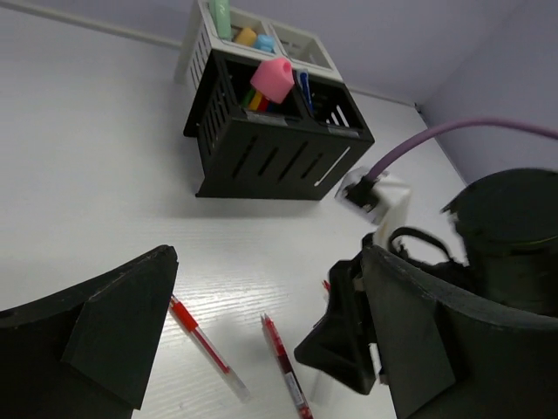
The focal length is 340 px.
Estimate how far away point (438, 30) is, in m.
0.727
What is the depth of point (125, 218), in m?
0.351
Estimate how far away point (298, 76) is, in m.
0.405
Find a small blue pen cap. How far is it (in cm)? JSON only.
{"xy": [264, 43], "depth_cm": 40.3}
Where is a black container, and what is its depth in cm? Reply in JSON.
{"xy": [285, 153], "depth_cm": 37.9}
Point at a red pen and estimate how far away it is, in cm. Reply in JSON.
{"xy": [272, 335], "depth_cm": 35.1}
